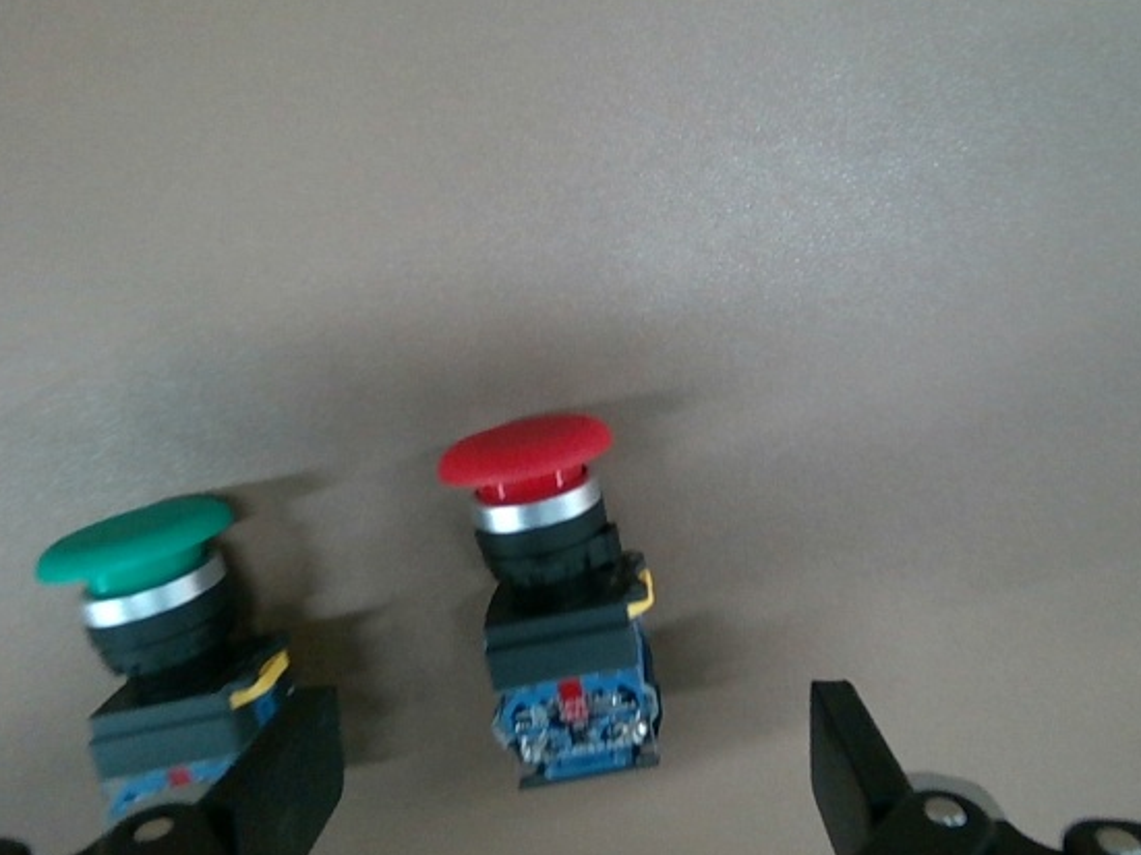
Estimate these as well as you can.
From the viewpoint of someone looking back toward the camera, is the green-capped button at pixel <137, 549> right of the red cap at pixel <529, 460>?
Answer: yes
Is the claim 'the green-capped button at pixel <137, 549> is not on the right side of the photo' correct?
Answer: yes
